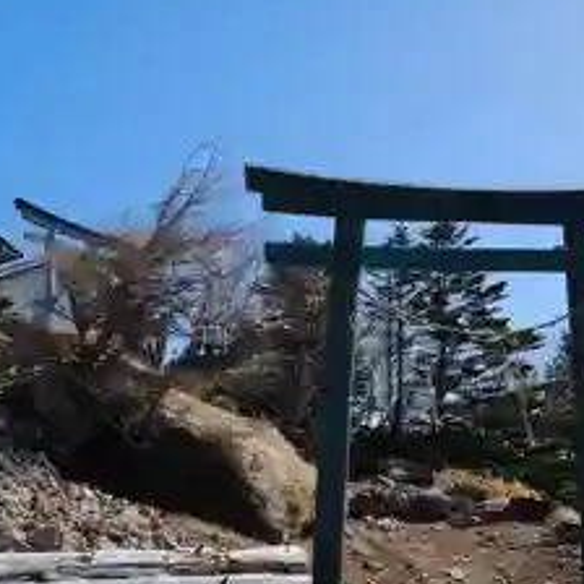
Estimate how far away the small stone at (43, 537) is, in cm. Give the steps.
Opposite edges: (26, 537), (64, 537)
True size ≈ 15.8 cm
Apparent size = 64 − 26 = 38 px
Focal length ≈ 1090 px
Depth = focal length × true size ÷ apparent size = 1090 × 15.8 ÷ 38 = 453.2 cm
